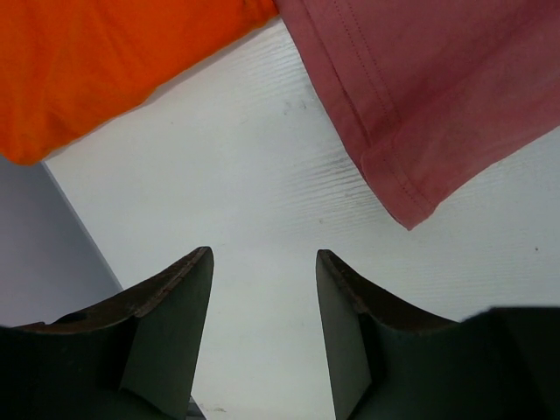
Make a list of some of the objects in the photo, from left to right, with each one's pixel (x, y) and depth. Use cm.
- orange cloth: [67, 67], 21.6 cm
- dark red cloth: [423, 96], 18.6 cm

